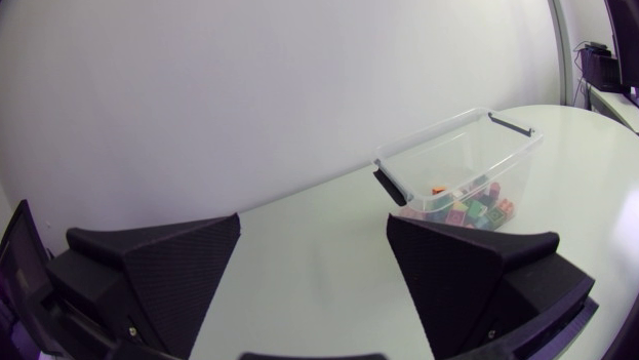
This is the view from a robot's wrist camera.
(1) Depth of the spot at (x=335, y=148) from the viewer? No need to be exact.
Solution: 689 millimeters, roughly.
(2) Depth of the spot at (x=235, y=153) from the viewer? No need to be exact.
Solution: 645 millimeters, roughly.
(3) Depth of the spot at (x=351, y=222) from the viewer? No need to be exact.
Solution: 531 millimeters, roughly.
